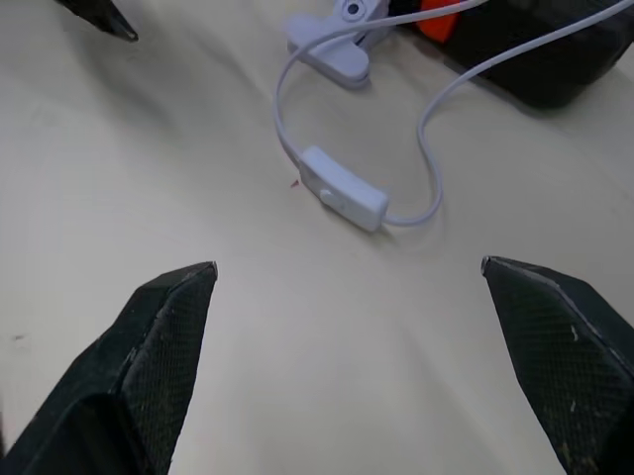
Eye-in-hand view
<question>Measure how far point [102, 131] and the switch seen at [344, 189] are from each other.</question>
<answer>approximately 0.154 m</answer>
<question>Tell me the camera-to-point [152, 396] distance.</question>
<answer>approximately 0.065 m</answer>
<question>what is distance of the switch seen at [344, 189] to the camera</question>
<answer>approximately 0.228 m</answer>
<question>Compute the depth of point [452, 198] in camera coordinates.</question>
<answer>approximately 0.257 m</answer>
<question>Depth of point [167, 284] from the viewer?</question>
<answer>approximately 0.080 m</answer>
